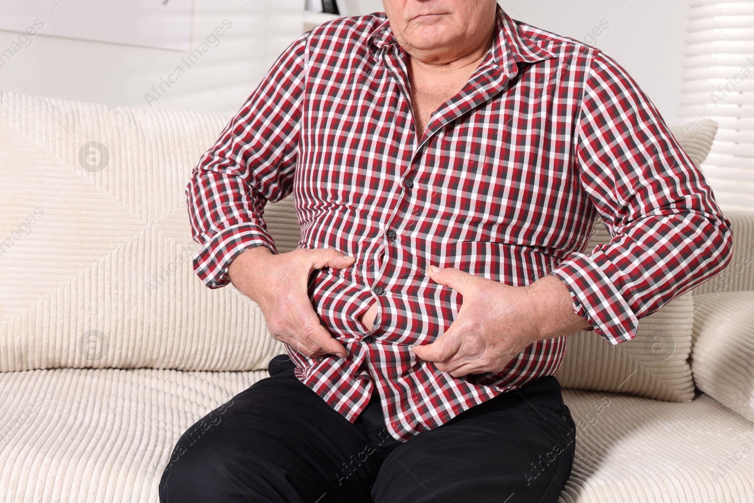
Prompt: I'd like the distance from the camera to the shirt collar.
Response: Its depth is about 1.42 meters.

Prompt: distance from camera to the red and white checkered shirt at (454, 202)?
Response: I'd estimate 1.36 meters.

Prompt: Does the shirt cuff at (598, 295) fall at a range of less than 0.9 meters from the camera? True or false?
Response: False

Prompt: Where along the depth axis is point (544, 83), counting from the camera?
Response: It's 1.38 meters away.

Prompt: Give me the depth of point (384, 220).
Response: It's about 1.38 meters away.

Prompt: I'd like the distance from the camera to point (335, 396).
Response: The camera is 1.34 meters from point (335, 396).

